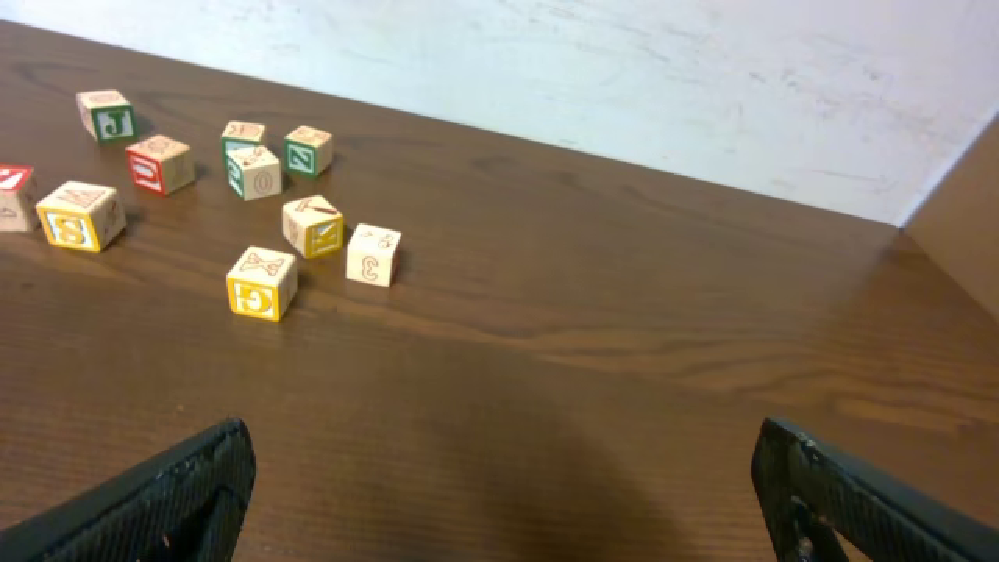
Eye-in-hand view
Relative to the jaws, the side-to-side position of the squared-up cube at (261,280) is 0.136 metres left.
Ignoring sideways offset, the squared-up cube at (261,280) is ahead of the fingertips along the gripper's axis by 0.191 metres.
